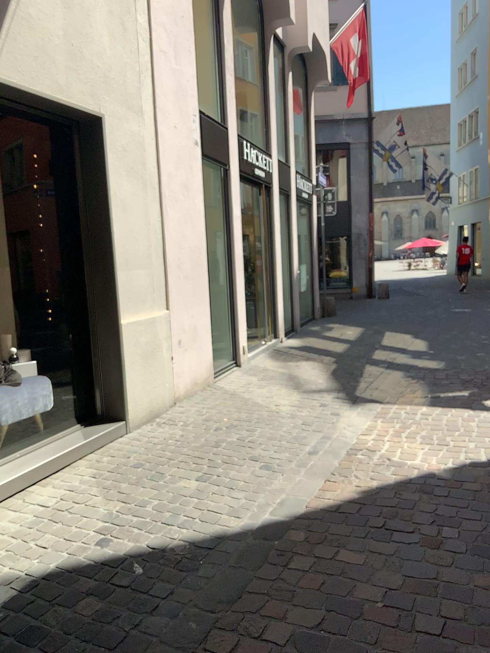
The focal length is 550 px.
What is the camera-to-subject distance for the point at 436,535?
2549 millimetres

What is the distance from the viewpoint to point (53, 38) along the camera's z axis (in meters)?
3.45

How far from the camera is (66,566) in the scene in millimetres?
2438

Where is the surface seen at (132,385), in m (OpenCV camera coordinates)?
(-0.90, 0.48, 4.34)

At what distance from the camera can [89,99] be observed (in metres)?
3.80

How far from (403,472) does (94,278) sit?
2.49 metres

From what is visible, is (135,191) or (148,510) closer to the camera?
(148,510)

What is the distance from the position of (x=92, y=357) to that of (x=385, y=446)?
2.20 m

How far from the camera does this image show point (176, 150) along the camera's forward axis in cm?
498

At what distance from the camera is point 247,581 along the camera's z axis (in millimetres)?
2293

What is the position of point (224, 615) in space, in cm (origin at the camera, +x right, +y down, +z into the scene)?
(-8, 110, 209)

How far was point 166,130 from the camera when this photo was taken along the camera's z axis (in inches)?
189

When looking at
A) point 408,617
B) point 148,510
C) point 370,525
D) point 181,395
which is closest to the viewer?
point 408,617

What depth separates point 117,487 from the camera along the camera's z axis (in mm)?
3217

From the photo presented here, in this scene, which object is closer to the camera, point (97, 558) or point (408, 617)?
point (408, 617)

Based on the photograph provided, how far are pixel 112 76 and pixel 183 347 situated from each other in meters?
2.25

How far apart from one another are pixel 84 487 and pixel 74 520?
399 millimetres

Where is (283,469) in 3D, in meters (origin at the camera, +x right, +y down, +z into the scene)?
(0.23, 0.89, 3.38)

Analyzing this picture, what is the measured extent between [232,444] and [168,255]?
1.83 meters

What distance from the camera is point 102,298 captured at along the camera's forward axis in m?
4.03

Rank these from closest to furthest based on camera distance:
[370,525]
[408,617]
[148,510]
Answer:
[408,617], [370,525], [148,510]

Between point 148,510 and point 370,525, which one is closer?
point 370,525

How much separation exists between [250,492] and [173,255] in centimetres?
244
